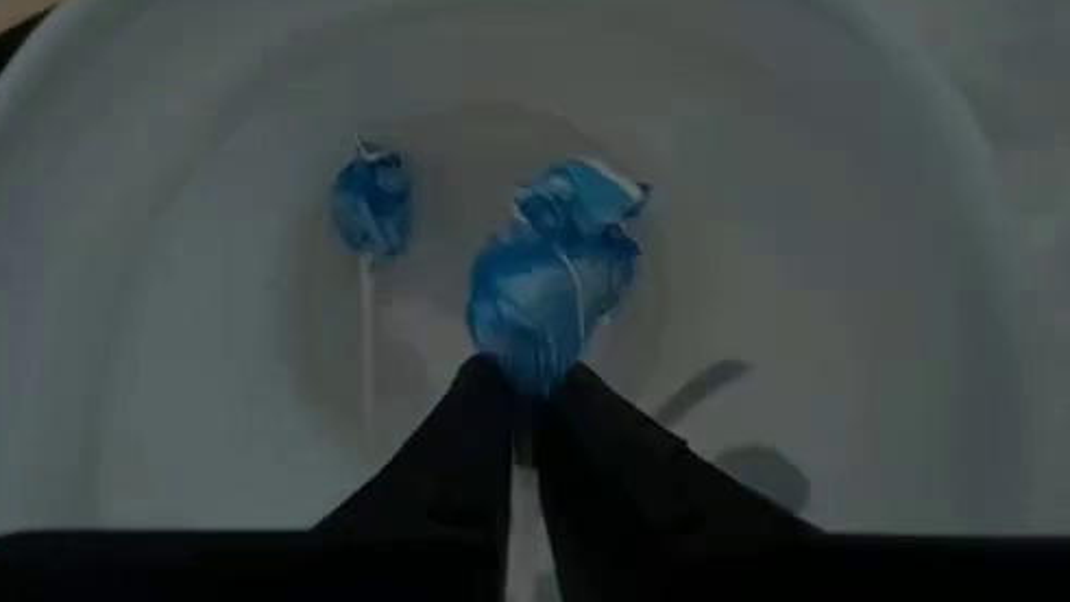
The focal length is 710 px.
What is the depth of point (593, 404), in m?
0.087
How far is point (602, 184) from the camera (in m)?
0.103
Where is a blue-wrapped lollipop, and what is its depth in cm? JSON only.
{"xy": [554, 265], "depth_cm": 9.6}
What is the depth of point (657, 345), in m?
0.203
